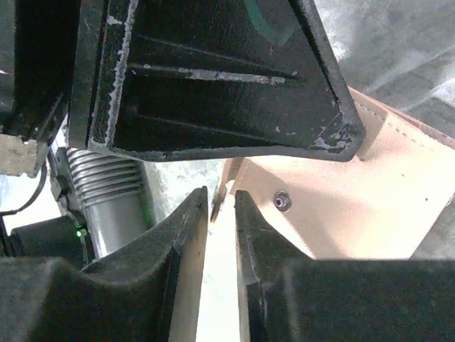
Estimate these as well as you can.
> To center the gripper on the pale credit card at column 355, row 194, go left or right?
I'd say right.
